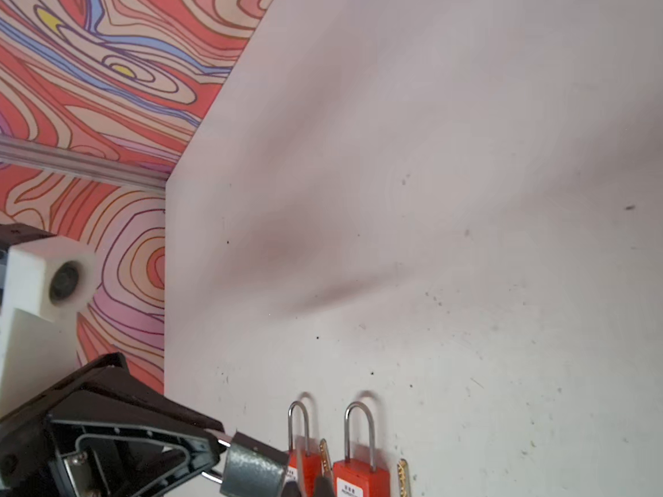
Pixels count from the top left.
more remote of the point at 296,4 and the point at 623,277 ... The point at 296,4
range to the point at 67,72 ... 23 inches
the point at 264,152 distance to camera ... 18 inches
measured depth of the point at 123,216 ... 32 inches
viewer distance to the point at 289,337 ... 15 inches
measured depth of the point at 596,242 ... 7 inches
